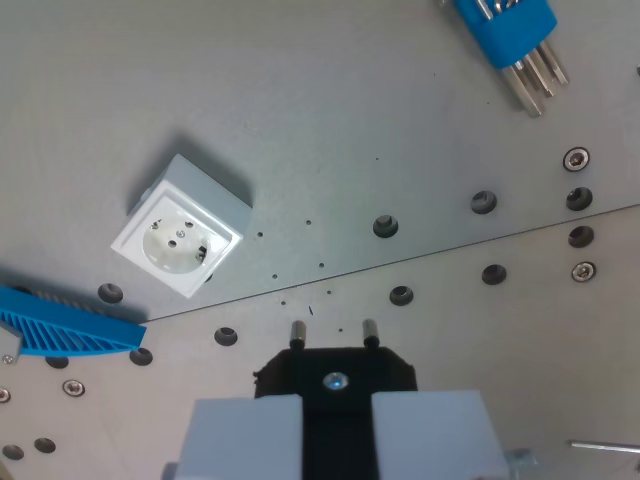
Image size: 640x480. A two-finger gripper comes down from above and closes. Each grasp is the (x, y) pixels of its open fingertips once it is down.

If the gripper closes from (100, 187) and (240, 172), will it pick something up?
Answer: No

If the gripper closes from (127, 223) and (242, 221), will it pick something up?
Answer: No

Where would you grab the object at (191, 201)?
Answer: [[131, 185], [234, 259]]

